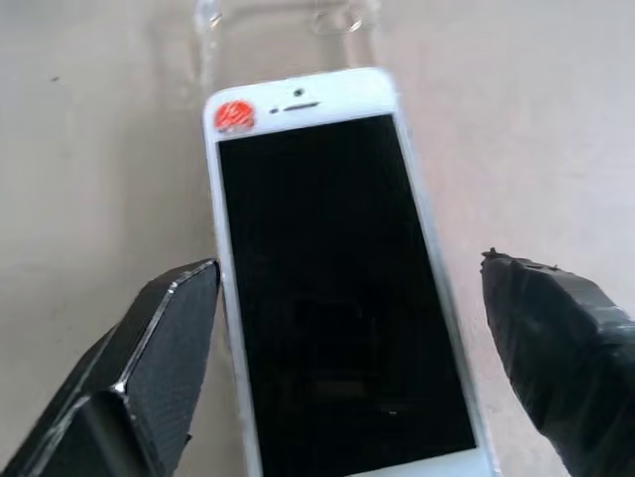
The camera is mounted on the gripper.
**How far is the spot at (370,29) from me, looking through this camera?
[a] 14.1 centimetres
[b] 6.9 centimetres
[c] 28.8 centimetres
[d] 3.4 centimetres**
a

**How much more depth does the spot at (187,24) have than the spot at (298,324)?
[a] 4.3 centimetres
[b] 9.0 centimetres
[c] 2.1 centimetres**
a

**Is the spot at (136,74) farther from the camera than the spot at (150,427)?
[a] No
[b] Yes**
b

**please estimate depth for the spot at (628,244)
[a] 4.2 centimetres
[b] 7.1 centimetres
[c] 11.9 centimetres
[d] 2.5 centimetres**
c

